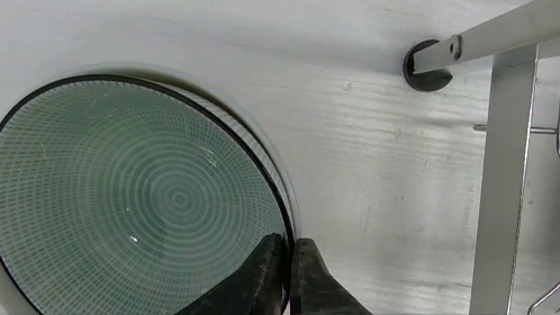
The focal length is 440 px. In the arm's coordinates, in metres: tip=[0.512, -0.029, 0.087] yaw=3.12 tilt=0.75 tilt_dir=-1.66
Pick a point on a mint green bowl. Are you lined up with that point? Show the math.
Mint green bowl: pixel (129, 195)
Going straight down, the gripper lands at: (287, 213)
Gap right in the picture ~ -0.064 m
Gap up in the picture ~ 0.014 m
Picture right, in the arm's axes = (cos(yaw), sin(yaw)) = (cos(3.12), sin(3.12)) = (-1.000, 0.022)
Picture up, in the arm's axes = (-sin(yaw), cos(yaw)) = (-0.022, -1.000)
Move = gap right * picture right + gap up * picture up = -0.064 * (-1.000, 0.022) + 0.014 * (-0.022, -1.000) = (0.064, -0.015) m
New position = tip + move = (0.512, -0.029) + (0.064, -0.015) = (0.576, -0.044) m
Length of the move = sqrt(0.064**2 + (-0.015)**2) = 0.066 m
Lined up (within 0.02 m)? 0.066 >= 0.02, so no
